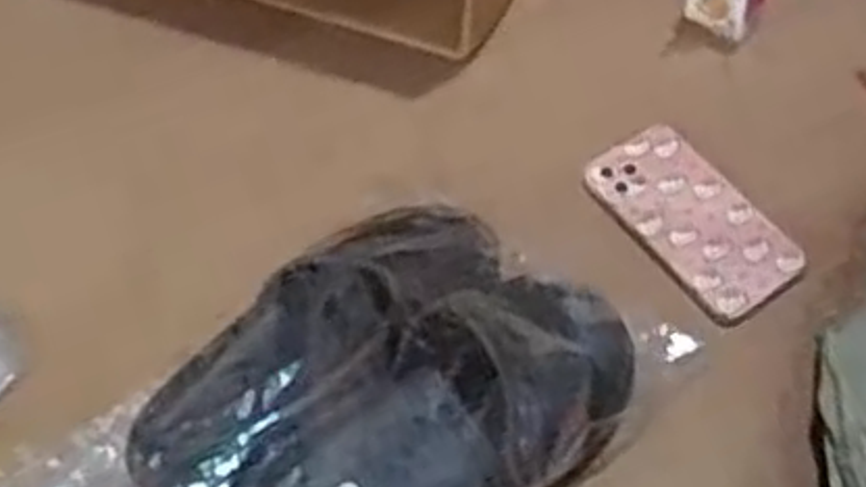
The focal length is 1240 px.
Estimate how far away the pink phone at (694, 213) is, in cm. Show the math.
Edge pixels: (617, 144), (773, 299)
Actual span across the line of sight: about 15.7 cm
Span in pixels = sqrt((773 - 617)^2 + (299 - 144)^2) = 220 px
Distance from the camera = focal length * actual span / span in pixels = 1240 * 15.7 / 220 = 88.5 cm
